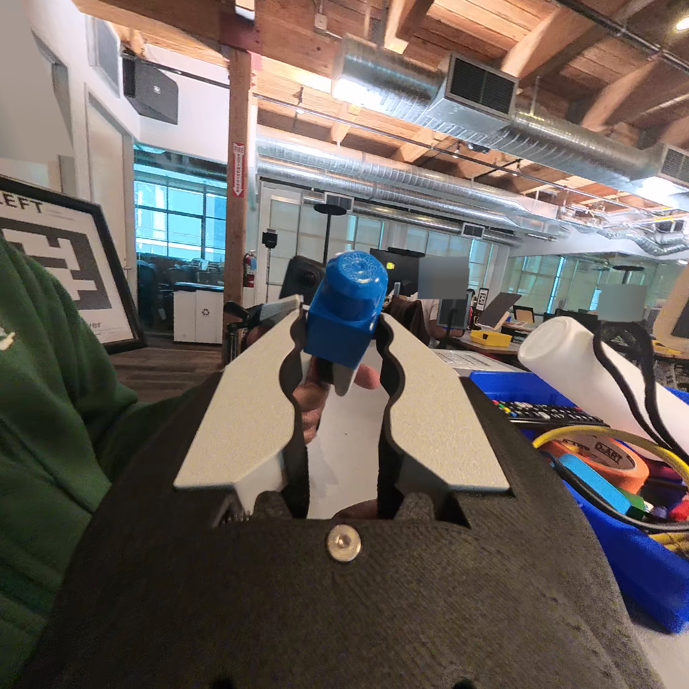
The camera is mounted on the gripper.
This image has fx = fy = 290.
- What's the distance from my viewpoint to the white bottle at (x=581, y=365)?
1. 6.4 centimetres
2. 10.7 centimetres
3. 18.1 centimetres
4. 30.6 centimetres
- 4. 30.6 centimetres
- What distance is the spot at pixel (x=127, y=627) from the camera at?
1. 4.1 centimetres
2. 2.6 centimetres
- 1. 4.1 centimetres
- what is distance of the spot at pixel (x=411, y=83) to the camera
1. 143.5 centimetres
2. 232.6 centimetres
- 2. 232.6 centimetres
- The spot at pixel (x=140, y=43) is less than 170 centimetres from camera, true?
1. Yes
2. No
- 2. No
- Which is closer: the spot at pixel (x=324, y=308), the blue bin at (x=633, y=559)?
1. the spot at pixel (x=324, y=308)
2. the blue bin at (x=633, y=559)
- 1. the spot at pixel (x=324, y=308)
